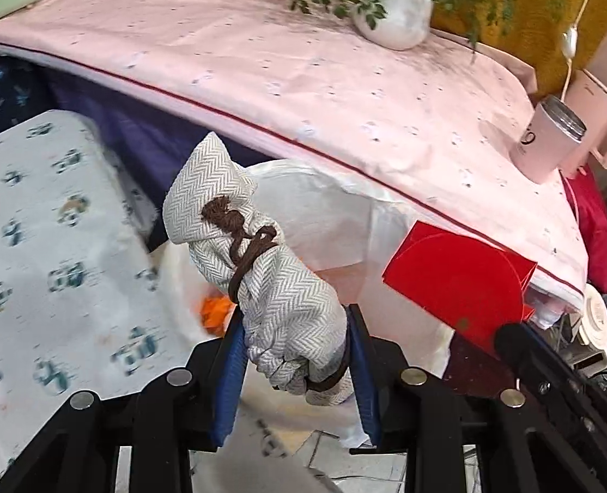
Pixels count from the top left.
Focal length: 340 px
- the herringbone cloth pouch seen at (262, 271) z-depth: 10.4 centimetres.
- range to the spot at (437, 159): 36.4 centimetres.
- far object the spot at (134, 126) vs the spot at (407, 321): The spot at (134, 126).
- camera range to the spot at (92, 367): 19.5 centimetres.
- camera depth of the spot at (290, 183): 34.7 centimetres.
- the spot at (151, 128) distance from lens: 60.1 centimetres.
